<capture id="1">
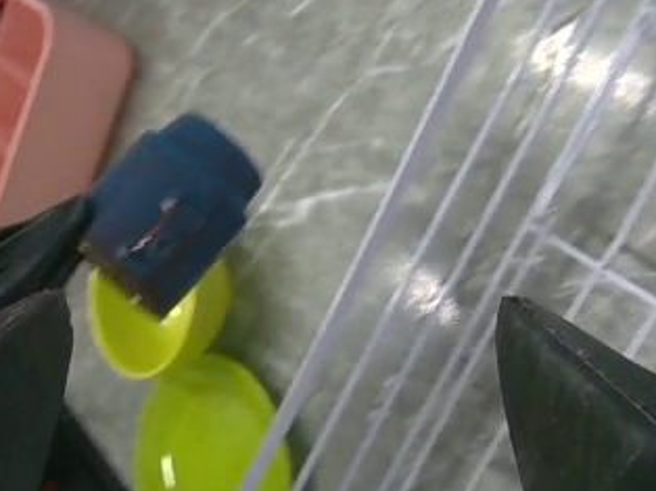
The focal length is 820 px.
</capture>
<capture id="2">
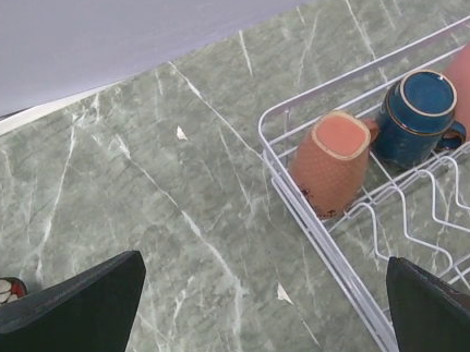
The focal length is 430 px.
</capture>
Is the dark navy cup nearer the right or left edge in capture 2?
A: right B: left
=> A
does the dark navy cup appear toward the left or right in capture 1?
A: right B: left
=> B
